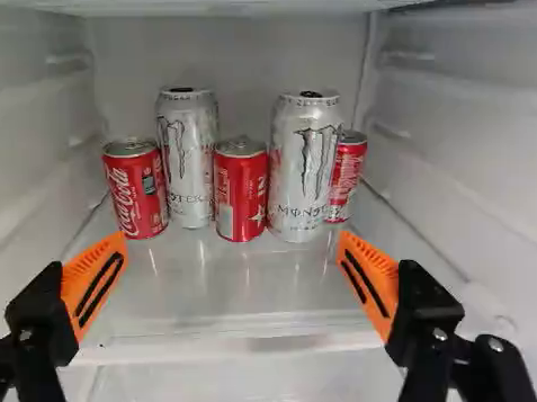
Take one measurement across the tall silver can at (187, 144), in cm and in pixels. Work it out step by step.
True span ≈ 15.6 cm
Endpoints: (187, 87), (187, 228)
Apparent span = 228 - 87 = 141 px
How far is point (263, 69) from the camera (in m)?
0.361
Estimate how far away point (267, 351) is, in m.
0.185
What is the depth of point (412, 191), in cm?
30.8
